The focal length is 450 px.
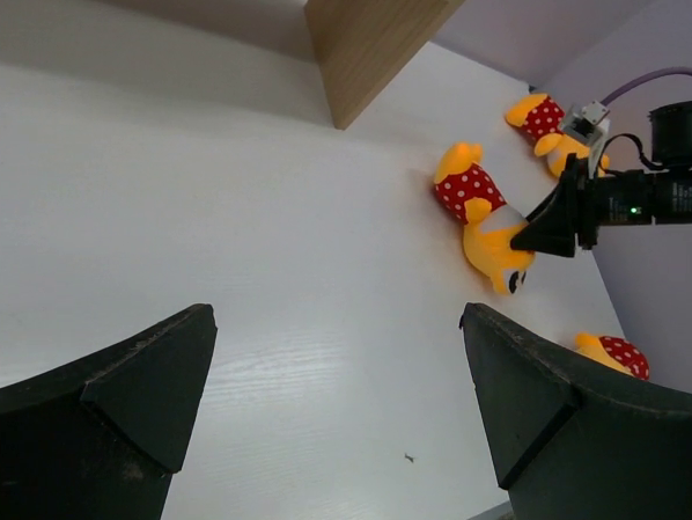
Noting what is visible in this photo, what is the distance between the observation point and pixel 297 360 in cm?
41.3

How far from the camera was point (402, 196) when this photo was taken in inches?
22.79

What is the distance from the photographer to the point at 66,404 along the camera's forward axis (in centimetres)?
7.5

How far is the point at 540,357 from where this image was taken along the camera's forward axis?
9.3 centimetres

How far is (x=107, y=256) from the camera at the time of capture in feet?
1.170

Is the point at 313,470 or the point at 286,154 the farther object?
the point at 286,154

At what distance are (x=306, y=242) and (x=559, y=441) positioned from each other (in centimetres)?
40.0

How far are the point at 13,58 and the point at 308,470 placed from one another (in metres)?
0.419

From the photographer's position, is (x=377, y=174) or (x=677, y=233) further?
(x=677, y=233)

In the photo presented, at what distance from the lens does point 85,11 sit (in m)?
0.428

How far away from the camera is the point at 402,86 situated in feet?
2.219

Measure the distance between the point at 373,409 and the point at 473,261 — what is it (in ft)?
0.818

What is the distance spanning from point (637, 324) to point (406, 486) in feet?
1.940

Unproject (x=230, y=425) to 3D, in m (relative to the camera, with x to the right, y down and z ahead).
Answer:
(-0.091, 0.131, 0.359)

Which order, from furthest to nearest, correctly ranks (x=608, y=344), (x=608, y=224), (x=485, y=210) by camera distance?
(x=608, y=344)
(x=485, y=210)
(x=608, y=224)

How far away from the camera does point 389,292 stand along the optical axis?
50.5 centimetres

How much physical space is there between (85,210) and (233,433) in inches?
8.36

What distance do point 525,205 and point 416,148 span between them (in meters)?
0.237

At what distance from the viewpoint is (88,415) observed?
3.16 inches

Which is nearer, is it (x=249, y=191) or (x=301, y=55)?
(x=249, y=191)

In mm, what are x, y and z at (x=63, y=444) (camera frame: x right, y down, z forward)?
(-46, 30, 73)

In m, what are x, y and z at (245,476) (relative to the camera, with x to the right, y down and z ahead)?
(-0.078, 0.168, 0.351)

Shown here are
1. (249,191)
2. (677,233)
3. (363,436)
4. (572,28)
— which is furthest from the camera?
(572,28)
